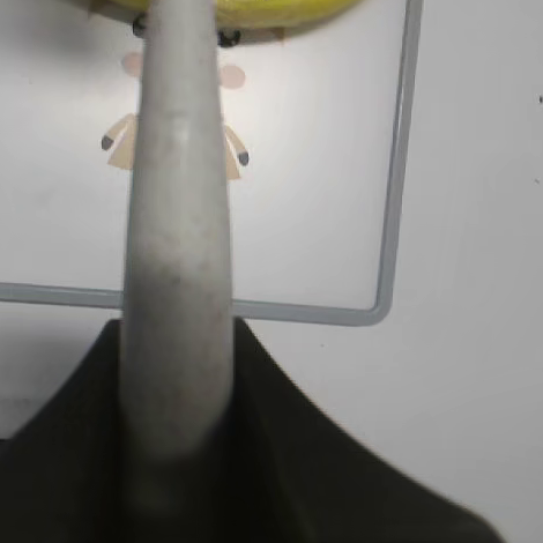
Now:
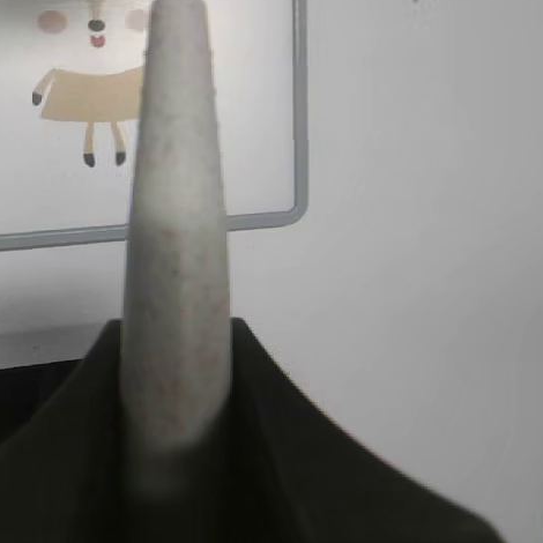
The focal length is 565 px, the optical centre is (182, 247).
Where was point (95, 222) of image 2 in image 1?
hidden
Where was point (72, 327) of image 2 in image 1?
hidden
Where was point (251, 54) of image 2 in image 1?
[348, 126]
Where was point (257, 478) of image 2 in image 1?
on the gripper
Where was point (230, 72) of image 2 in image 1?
[322, 142]
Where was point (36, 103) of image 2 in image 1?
[105, 148]
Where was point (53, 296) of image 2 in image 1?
hidden
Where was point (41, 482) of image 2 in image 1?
on the gripper
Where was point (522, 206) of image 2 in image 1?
out of view
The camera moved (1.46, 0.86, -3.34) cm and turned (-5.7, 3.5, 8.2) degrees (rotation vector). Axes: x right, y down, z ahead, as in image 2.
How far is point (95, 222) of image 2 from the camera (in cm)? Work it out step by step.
Same point in image 1: hidden, so can't triangulate
Depth ≈ 29.6 cm
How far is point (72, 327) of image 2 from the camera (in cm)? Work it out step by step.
Same point in image 1: hidden, so can't triangulate
Depth ≈ 30.9 cm
